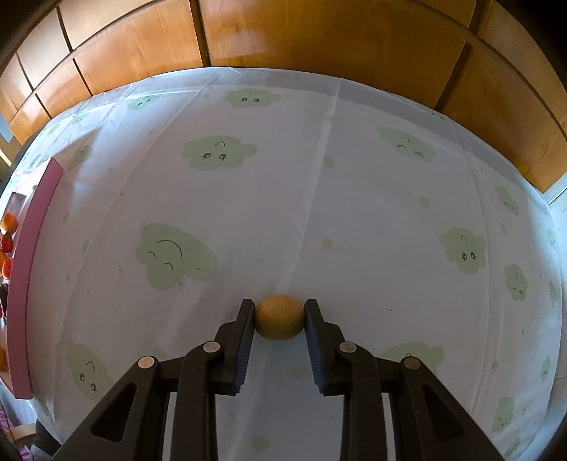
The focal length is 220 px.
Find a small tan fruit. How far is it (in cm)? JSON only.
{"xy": [280, 321], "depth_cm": 10.5}
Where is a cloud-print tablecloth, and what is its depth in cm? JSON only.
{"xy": [319, 198], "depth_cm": 15.1}
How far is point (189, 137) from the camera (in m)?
0.18
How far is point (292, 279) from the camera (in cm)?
13.0
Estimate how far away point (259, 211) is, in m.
0.15
